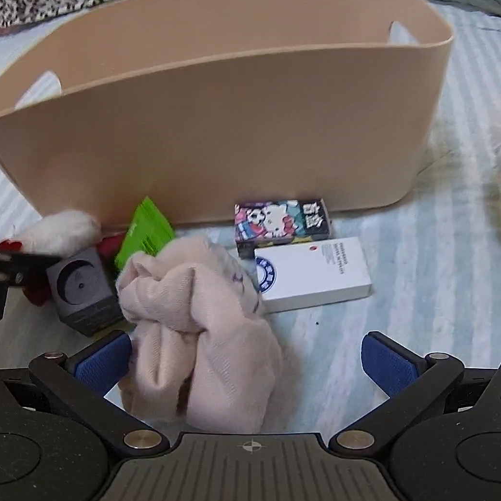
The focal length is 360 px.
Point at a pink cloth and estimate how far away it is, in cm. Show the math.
Position in the image: (201, 338)
Opposite edges: (132, 336), (273, 333)
Span in the image = √((273 − 132)² + (336 − 333)²) = 141 px
True span ≈ 5.0 cm
Distance = focal length × true span / span in the image = 360 × 5.0 / 141 = 12.8 cm
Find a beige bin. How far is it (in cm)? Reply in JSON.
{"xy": [215, 139], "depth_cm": 16.3}
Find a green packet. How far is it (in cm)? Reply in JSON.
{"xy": [147, 230], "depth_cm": 18.0}
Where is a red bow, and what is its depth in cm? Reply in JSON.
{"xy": [60, 229], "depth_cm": 18.3}
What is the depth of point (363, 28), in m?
0.250
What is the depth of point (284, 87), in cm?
13.9
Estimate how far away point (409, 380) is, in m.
0.095
